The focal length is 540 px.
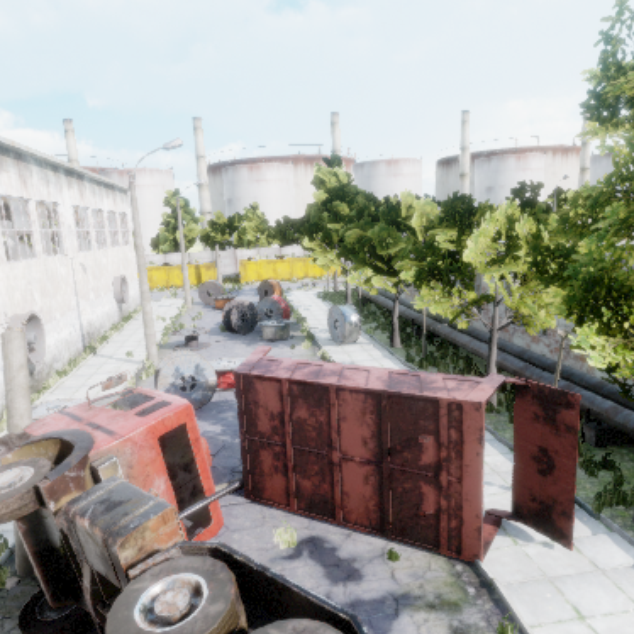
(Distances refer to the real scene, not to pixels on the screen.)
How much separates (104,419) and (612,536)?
9.80 meters

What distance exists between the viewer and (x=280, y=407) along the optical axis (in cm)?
1154

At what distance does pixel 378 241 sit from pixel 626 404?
39.5ft

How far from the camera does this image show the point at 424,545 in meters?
10.2

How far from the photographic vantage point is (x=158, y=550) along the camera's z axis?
248 inches

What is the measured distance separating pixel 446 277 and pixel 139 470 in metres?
11.1

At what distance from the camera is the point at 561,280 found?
37.1ft

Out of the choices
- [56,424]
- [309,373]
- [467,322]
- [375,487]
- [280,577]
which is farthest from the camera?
[467,322]

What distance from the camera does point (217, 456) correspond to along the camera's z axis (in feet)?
49.6

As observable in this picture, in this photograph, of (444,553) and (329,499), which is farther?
(329,499)

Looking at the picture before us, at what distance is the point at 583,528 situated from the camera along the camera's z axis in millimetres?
10714

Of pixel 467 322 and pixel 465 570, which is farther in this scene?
pixel 467 322

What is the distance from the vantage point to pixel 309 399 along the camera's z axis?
36.4 ft

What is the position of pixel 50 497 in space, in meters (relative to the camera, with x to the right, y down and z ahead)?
(-3.83, 2.62, 7.66)

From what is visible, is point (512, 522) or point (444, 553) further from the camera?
point (512, 522)

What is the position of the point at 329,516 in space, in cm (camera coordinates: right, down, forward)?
(27, 427, 1132)

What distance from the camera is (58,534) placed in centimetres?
792

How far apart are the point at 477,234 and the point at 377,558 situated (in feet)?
30.0

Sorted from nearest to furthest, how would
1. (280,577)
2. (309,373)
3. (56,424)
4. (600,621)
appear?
(280,577)
(600,621)
(56,424)
(309,373)

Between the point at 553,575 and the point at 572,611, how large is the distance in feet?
2.95

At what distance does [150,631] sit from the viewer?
192 inches

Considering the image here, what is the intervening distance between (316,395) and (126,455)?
12.7 ft

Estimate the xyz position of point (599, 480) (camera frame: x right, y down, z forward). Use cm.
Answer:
(667, 390, 1262)
